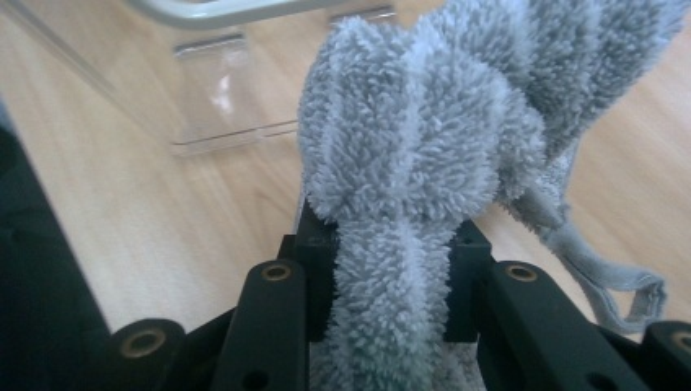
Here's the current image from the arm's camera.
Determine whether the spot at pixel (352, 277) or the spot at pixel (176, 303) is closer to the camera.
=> the spot at pixel (352, 277)
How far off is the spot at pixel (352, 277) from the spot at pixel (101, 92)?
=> about 23.0 centimetres
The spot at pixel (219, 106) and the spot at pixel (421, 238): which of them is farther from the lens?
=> the spot at pixel (219, 106)
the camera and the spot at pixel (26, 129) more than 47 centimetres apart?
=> nope
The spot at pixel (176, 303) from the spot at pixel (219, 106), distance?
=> about 11.5 centimetres
